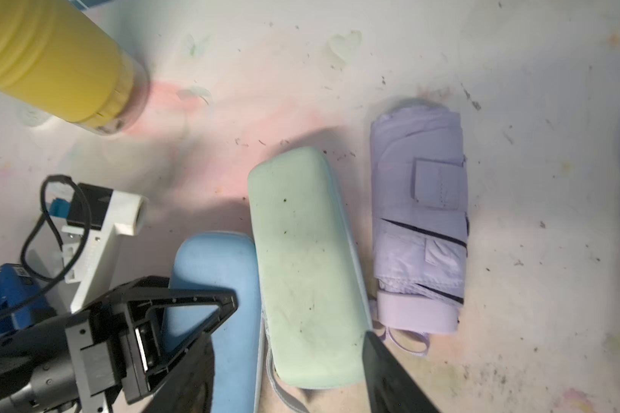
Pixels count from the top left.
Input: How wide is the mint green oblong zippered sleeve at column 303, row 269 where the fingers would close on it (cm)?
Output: My estimate is 7.8 centimeters.
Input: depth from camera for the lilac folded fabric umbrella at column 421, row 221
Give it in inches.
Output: It's about 7.3 inches away.
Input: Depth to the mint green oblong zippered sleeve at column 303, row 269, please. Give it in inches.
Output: 7.8 inches or so.
